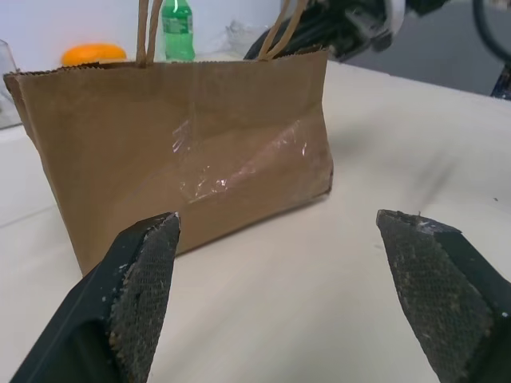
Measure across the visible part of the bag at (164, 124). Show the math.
Real size ≈ 20.8 cm
Edges: (45, 172), (326, 60)
Size in pixels = sqrt((326 - 45)^2 + (172 - 60)^2) = 302 px
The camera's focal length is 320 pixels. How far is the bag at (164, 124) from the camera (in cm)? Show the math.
Depth = focal length * real size / size in pixels = 320 * 20.8 / 302 = 22.0 cm
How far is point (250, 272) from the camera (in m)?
0.217
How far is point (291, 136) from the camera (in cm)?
25.8
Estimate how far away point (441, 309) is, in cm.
7.0
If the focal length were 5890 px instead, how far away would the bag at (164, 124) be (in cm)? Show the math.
Depth = focal length * real size / size in pixels = 5890 * 20.8 / 302 = 405.7 cm
